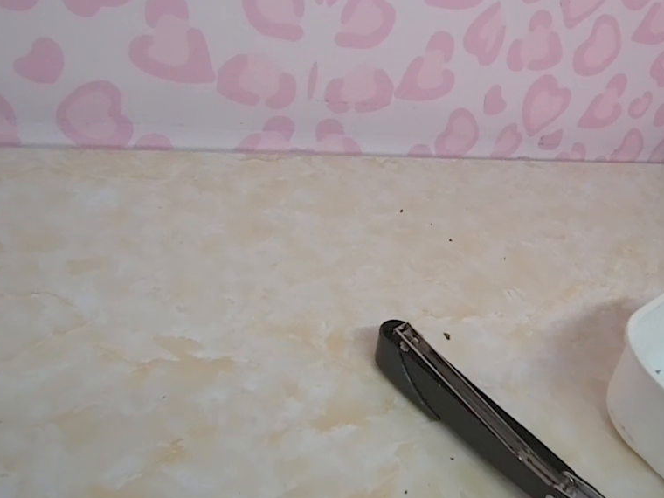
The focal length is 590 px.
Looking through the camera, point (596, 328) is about 467 millimetres away.
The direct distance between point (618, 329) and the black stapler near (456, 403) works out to 210 millimetres.
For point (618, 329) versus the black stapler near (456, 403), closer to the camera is the black stapler near (456, 403).
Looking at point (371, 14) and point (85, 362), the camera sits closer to point (85, 362).
